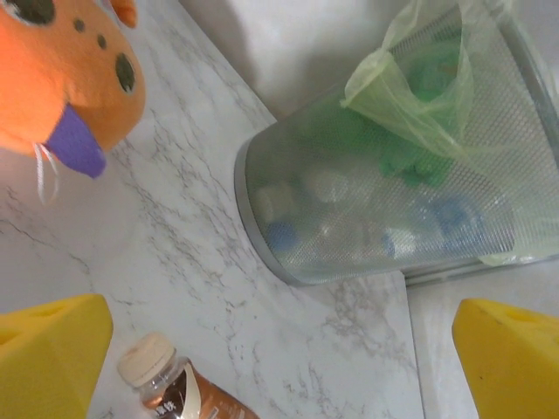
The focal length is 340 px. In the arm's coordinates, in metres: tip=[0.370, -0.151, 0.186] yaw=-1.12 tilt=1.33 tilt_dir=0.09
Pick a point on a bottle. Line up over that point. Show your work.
Bottle: at (171, 388)
Going straight down, the gripper lands at: (11, 371)
Error right in the picture ≈ 0.080 m
Error up in the picture ≈ 0.000 m
Picture right, in the arm's axes = (cos(yaw), sin(yaw)) = (cos(-1.12), sin(-1.12)) = (0.436, -0.900)
Picture up, in the arm's axes = (-sin(yaw), cos(yaw)) = (0.900, 0.436)
Move = error right * picture right + error up * picture up = 0.080 * (0.436, -0.900) + 0.000 * (0.900, 0.436) = (0.035, -0.072) m
Target = tip + move = (0.370, -0.151) + (0.035, -0.072) = (0.405, -0.223) m
Distance to move = sqrt(0.035^2 + (-0.072)^2) = 0.080 m
Lined up to begin with (within 0.02 m)? 0.080 >= 0.02, so no
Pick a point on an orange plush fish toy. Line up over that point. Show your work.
Orange plush fish toy: at (72, 87)
Going straight down, the gripper lands at: (11, 371)
Error right in the picture ≈ -0.056 m, ignoring height (the point only appears right of the landing spot because of the viewpoint)
Error up in the picture ≈ 0.112 m
Picture right, in the arm's axes = (cos(yaw), sin(yaw)) = (cos(-1.12), sin(-1.12)) = (0.436, -0.900)
Picture up, in the arm's axes = (-sin(yaw), cos(yaw)) = (0.900, 0.436)
Move = error right * picture right + error up * picture up = -0.056 * (0.436, -0.900) + 0.112 * (0.900, 0.436) = (0.076, 0.099) m
Target = tip + move = (0.370, -0.151) + (0.076, 0.099) = (0.446, -0.052) m
Distance to move = sqrt(0.076^2 + 0.099^2) = 0.125 m
Lined up to begin with (within 0.02 m)? 0.125 >= 0.02, so no
